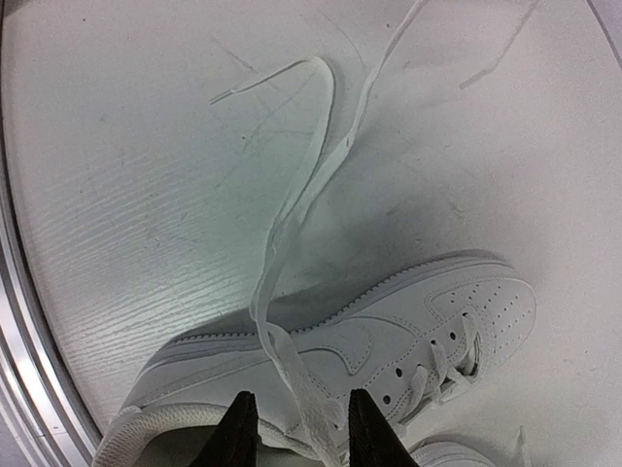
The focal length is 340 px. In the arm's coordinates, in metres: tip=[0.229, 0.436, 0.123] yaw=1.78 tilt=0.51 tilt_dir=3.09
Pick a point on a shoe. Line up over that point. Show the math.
Shoe: at (420, 338)
Spot straight below the gripper: (295, 358)
Offset right in the picture ≈ 0.064 m
Offset up in the picture ≈ 0.001 m
Picture right, in the arm's axes = (cos(yaw), sin(yaw)) = (cos(1.78), sin(1.78)) = (-0.208, 0.978)
Picture up, in the arm's axes = (-sin(yaw), cos(yaw)) = (-0.978, -0.208)
Move = offset right × picture right + offset up × picture up = 0.064 × (-0.208, 0.978) + 0.001 × (-0.978, -0.208) = (-0.014, 0.062) m
Target = tip + move = (0.229, 0.436) + (-0.014, 0.062) = (0.215, 0.498) m
Distance to move = √((-0.014)² + 0.062²) = 0.064 m
Lined up before moving (within 0.02 m)? 0.064 ≥ 0.02, so no
